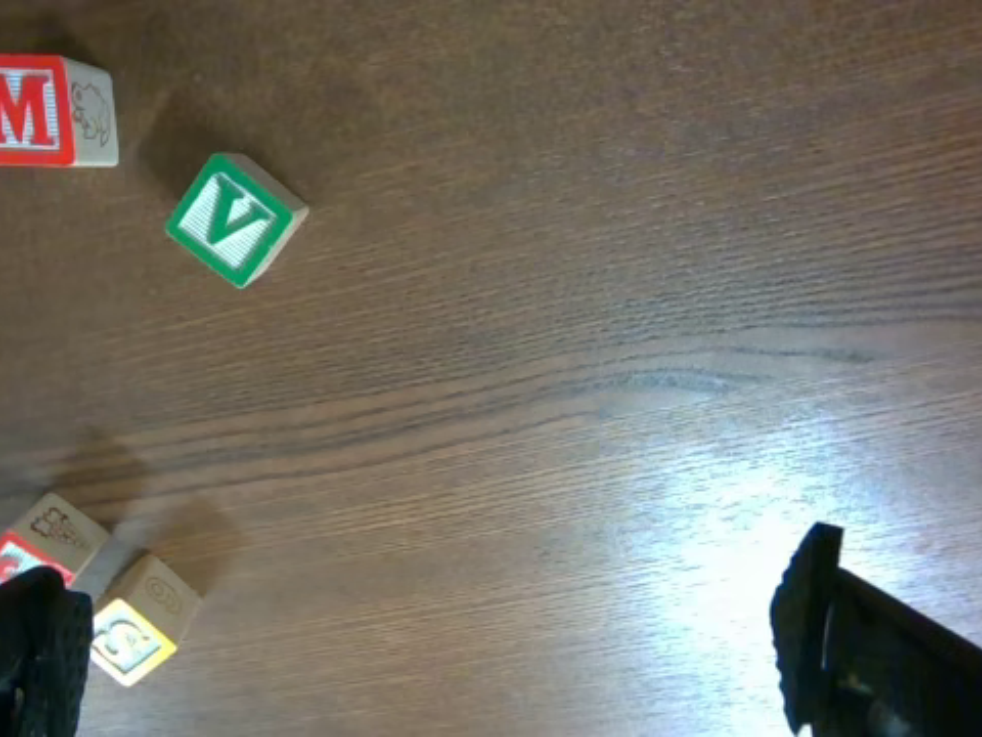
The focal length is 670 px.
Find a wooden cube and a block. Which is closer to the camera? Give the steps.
Wooden cube: pixel (150, 602), depth ≈ 25.5 cm
Block: pixel (236, 218), depth ≈ 20.2 cm
Depths: 20.2 < 25.5
Closer to the camera: block
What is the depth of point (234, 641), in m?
0.286
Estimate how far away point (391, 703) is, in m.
0.293
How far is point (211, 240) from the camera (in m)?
0.204
